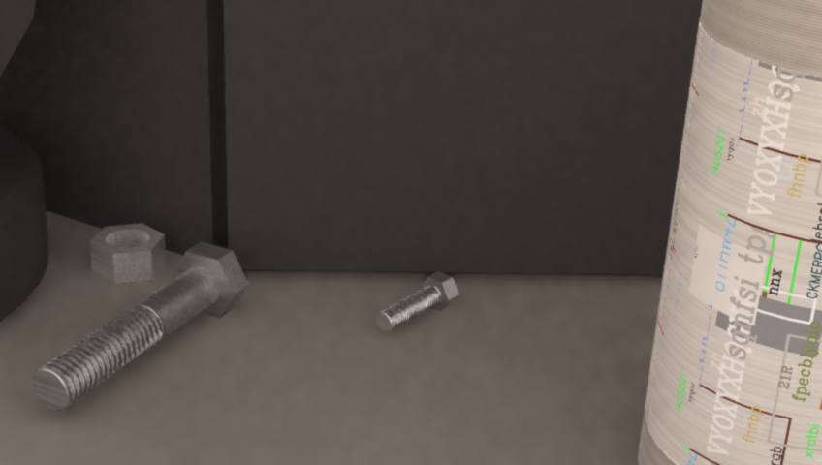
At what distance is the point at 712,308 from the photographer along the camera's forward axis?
27.2 centimetres

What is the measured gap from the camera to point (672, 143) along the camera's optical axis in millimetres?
384

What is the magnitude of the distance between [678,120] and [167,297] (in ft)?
0.507

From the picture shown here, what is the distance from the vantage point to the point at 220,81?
38.2 cm

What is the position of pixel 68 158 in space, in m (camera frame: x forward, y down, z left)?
(0.418, -0.024, 0.109)

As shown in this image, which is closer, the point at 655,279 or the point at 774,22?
the point at 774,22

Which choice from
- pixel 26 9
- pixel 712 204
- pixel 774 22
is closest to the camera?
pixel 774 22

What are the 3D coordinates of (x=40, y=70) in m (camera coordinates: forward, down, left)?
(0.410, -0.051, 0.116)

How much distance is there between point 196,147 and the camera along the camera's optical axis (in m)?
0.388

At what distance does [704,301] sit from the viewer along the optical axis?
10.79 inches

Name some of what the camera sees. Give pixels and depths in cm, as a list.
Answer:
- bolt (420,301): 37.4 cm

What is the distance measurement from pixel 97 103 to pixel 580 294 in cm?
15.9

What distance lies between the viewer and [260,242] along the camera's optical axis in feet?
1.281

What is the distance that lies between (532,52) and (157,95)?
0.366 ft

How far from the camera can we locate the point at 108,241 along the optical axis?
1.300 ft

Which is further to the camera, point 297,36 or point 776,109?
point 297,36

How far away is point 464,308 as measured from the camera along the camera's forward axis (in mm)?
385
